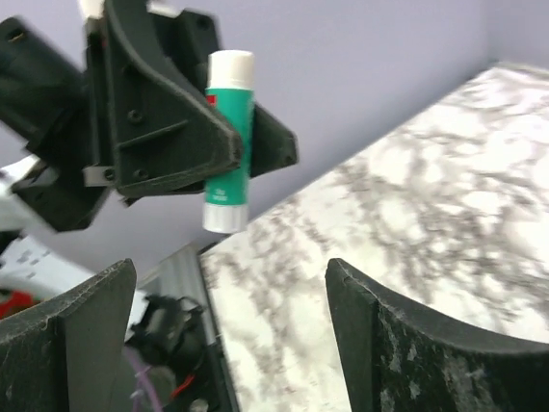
Question for the scene: gripper goes 11 cm ahead in its facing direction — is the green glue stick at (x=231, y=66) still beyond it? True or false?
False.
